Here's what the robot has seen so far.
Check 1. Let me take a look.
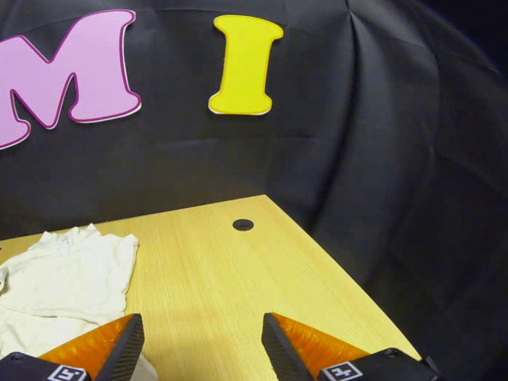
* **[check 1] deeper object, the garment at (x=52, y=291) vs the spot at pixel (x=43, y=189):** spot at pixel (x=43, y=189)
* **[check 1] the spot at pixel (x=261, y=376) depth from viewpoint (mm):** 231
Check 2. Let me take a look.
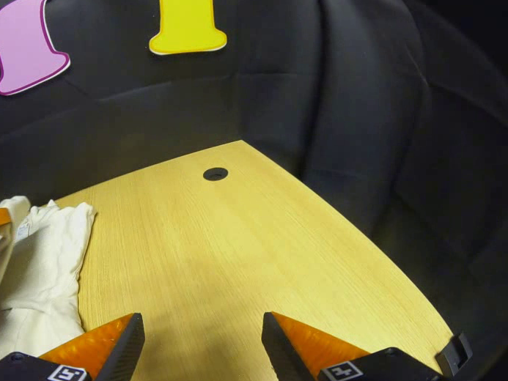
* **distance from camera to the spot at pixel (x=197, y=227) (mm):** 366
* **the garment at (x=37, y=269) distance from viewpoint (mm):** 249
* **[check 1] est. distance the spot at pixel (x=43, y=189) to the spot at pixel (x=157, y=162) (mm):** 309
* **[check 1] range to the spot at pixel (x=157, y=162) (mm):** 535
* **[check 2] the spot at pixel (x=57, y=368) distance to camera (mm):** 40
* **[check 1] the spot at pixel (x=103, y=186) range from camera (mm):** 495
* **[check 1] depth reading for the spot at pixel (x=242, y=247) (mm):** 513
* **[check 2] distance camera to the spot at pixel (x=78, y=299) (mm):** 233
